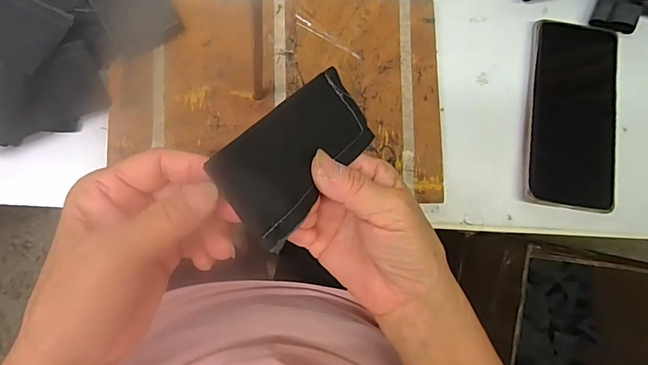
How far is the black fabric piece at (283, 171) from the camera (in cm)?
23.7
